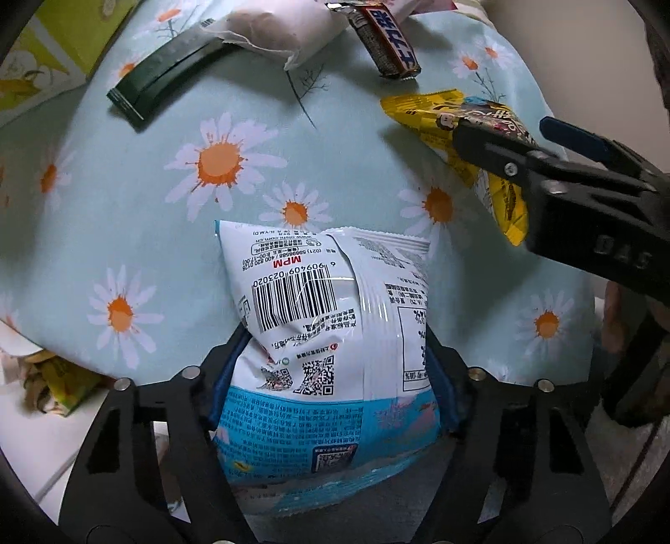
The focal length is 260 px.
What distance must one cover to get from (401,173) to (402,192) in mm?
13

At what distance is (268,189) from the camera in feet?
0.439

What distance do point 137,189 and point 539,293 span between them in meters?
0.298

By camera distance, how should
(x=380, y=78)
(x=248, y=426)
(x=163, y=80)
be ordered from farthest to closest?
1. (x=380, y=78)
2. (x=163, y=80)
3. (x=248, y=426)

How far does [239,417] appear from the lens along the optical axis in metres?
0.066

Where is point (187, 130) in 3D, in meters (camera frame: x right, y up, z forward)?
(-0.088, 0.076, 0.122)

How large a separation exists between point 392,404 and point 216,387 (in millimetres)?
58

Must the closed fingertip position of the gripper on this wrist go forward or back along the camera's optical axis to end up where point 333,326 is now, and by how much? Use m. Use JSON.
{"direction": "back", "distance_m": 0.051}

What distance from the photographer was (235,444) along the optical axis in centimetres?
6.1

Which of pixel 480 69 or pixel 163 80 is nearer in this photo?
pixel 163 80

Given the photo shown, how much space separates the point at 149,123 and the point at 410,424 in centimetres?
20.8

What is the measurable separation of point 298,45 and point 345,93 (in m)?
0.046

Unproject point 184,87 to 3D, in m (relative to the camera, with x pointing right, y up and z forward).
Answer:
(-0.100, 0.113, 0.121)

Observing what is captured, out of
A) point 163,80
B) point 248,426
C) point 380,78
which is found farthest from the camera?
point 380,78

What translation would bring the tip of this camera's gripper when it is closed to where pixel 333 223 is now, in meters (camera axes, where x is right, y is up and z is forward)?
(-0.001, 0.053, 0.010)

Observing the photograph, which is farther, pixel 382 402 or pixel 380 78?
pixel 380 78

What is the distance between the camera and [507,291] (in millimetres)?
161

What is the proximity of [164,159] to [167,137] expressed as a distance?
1.5 centimetres

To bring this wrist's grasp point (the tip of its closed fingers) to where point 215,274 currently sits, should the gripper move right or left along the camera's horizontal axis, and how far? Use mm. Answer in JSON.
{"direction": "left", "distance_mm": 62}

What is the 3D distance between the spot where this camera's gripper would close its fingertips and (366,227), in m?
0.056

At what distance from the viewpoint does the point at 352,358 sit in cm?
7.6

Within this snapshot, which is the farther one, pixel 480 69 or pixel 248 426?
pixel 480 69

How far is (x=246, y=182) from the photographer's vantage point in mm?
131

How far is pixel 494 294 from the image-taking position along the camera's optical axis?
0.159 meters

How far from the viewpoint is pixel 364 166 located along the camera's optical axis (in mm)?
146

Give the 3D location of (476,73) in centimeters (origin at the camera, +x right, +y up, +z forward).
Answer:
(14.3, 18.6, 18.0)

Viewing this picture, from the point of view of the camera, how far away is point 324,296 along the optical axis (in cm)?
8.3
